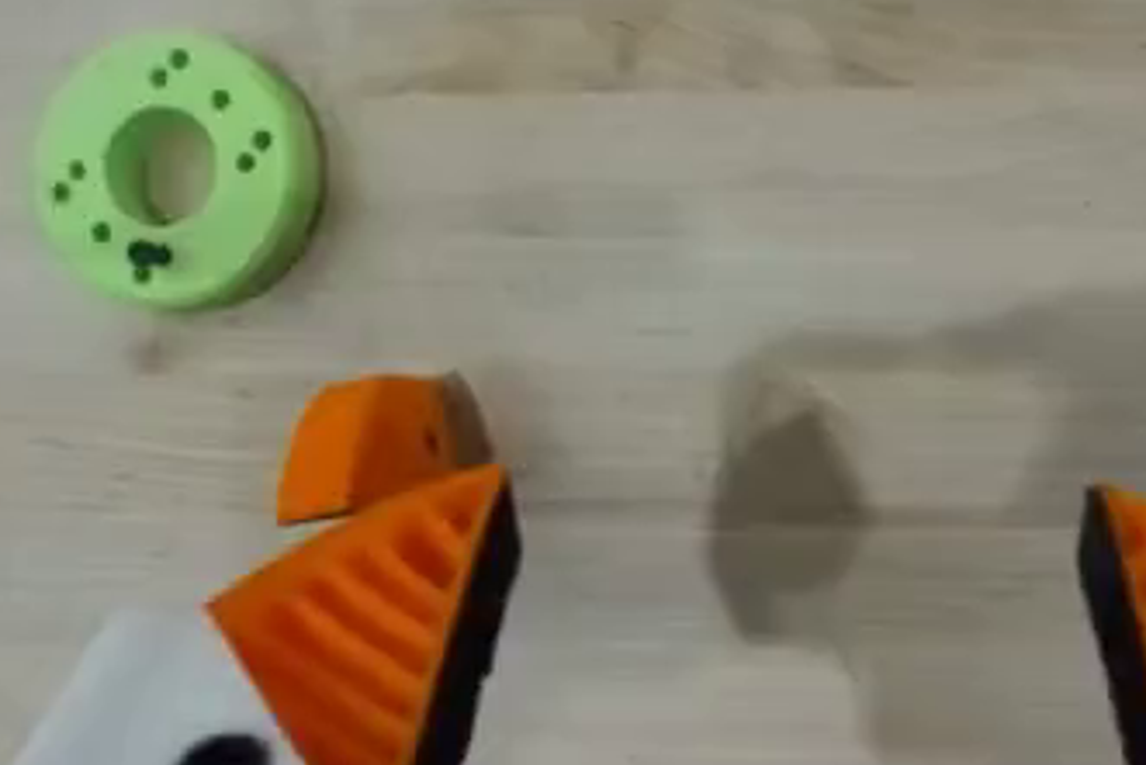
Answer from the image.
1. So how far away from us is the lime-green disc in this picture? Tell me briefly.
Depth: 403mm.
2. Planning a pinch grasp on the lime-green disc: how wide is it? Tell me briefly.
Just about 91mm.
